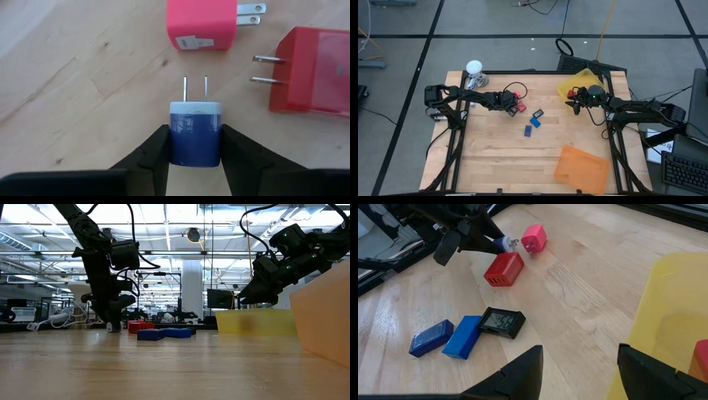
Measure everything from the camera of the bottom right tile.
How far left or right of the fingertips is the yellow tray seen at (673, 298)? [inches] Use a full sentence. The sideways correction needed to align the end effector with the yellow tray seen at (673, 298) is 3.8 inches right.
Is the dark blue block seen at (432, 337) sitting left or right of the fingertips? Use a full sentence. Compared with the jaws, the dark blue block seen at (432, 337) is off to the left.
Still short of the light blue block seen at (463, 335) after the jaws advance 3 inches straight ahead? yes
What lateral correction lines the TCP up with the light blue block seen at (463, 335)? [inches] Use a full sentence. In the left-right direction, the light blue block seen at (463, 335) is displaced from the claw by 5.6 inches left.
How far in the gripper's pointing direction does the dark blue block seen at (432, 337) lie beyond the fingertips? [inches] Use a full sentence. The remaining forward travel before the fingers are even with the dark blue block seen at (432, 337) is 6.7 inches.
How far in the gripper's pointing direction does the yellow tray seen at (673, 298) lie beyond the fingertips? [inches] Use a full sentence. The approach-axis offset between the TCP and the yellow tray seen at (673, 298) is 3.6 inches.
